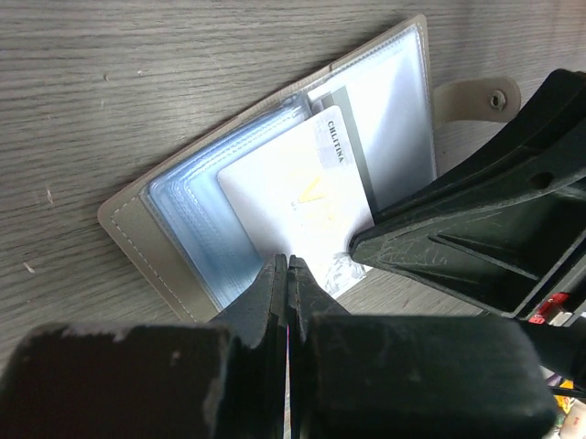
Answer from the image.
Prompt: how wide is the pale credit card seen at (296, 196), more than 1.2 in?
Response: yep

Prompt: depth from camera for the pale credit card seen at (296, 196)
Give it in inches. A rough figure will do.
Response: Somewhere near 6 in.

